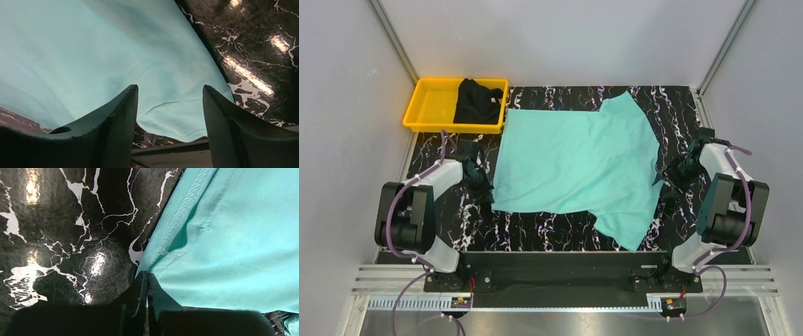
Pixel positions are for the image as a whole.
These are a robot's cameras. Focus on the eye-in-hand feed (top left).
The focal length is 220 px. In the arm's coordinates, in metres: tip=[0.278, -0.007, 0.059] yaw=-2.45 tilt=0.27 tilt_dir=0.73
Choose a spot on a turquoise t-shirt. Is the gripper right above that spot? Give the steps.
Turquoise t-shirt: at (77, 27)
Spot straight below the gripper: (184, 46)
Error right in the image: about -0.103 m
Error up in the image: about -0.003 m
Image right, in the arm's axes = (cos(yaw), sin(yaw)) = (cos(-2.45), sin(-2.45)) = (-0.770, -0.638)
Image up, in the arm's axes = (-sin(yaw), cos(yaw)) = (0.638, -0.770)
Move = error right * image right + error up * image up = -0.103 * (-0.770, -0.638) + (-0.003) * (0.638, -0.770) = (0.077, 0.068) m
Target = tip + move = (0.278, -0.007) + (0.077, 0.068) = (0.355, 0.061) m
Length of the move = sqrt(0.077^2 + 0.068^2) = 0.103 m
Lined up (within 0.02 m)? 0.103 >= 0.02, so no
